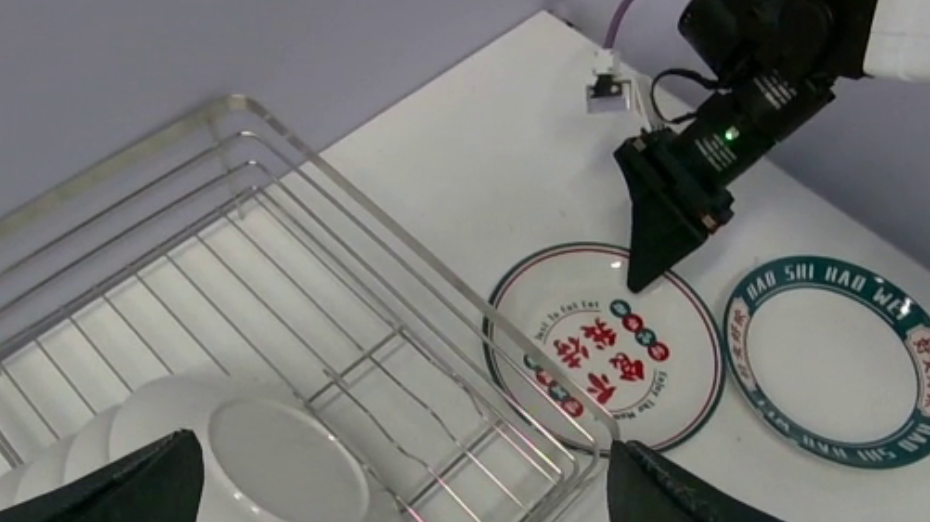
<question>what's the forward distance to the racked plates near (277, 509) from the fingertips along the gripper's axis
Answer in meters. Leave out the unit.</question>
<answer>0.107</answer>
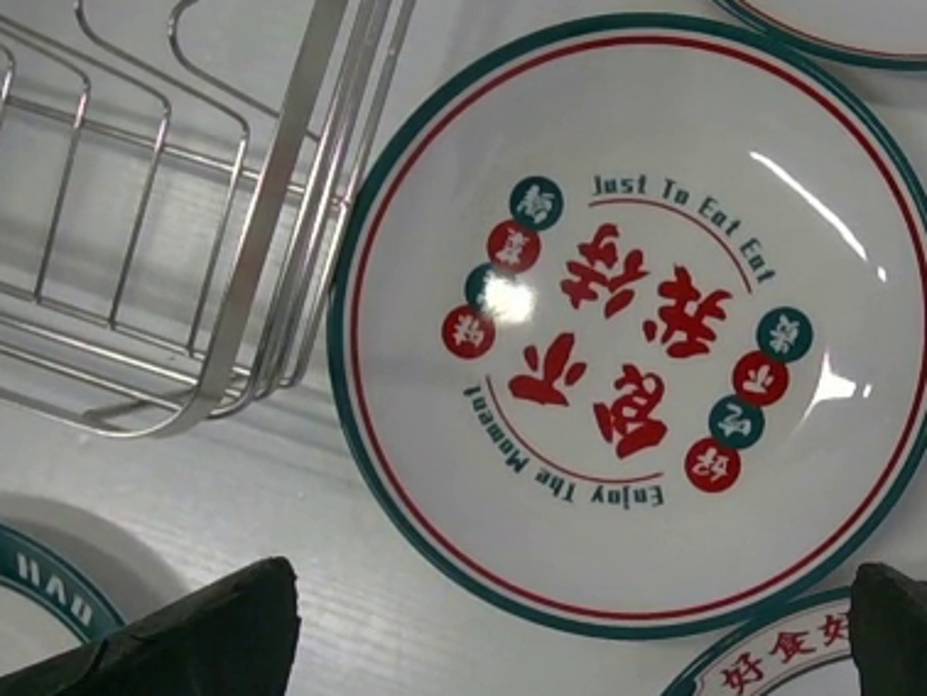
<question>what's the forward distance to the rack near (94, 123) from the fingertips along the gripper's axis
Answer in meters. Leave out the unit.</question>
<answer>0.234</answer>
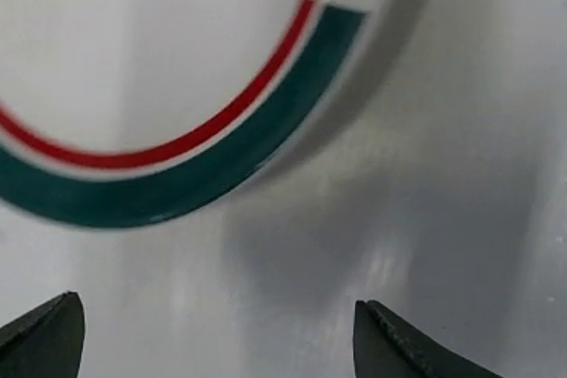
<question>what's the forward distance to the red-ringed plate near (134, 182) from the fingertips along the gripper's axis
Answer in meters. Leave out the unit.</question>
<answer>0.058</answer>
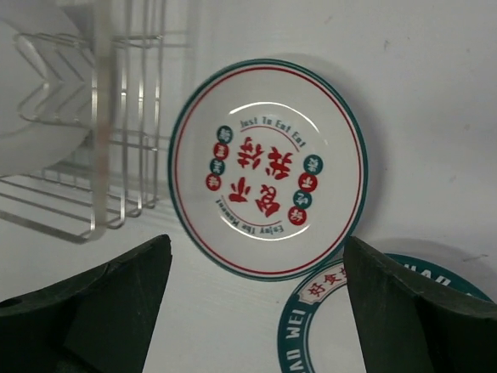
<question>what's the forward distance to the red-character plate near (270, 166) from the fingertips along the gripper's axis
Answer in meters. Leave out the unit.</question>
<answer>0.148</answer>
